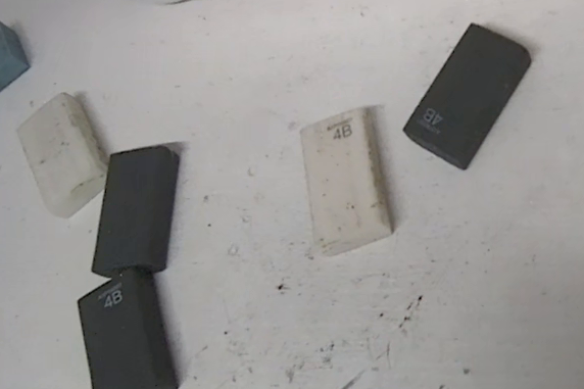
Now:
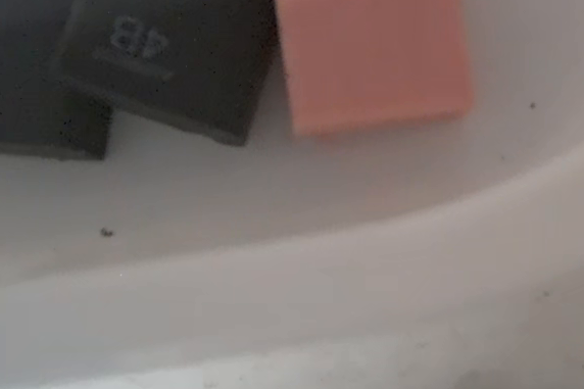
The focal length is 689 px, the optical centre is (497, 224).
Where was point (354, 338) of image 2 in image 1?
[459, 5]
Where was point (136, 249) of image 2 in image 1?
out of view
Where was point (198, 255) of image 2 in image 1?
out of view
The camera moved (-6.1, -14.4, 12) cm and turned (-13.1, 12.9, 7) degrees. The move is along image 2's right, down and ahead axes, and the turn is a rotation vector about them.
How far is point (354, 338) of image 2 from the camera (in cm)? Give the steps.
Match in image 1: (459, 5)
Lens distortion: small, but non-square pixels can throw off triangulation
Depth by eye ≈ 10.5 cm
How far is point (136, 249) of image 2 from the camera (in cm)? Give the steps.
Match in image 1: out of view, so can't triangulate
Depth by eye ≈ 10.8 cm
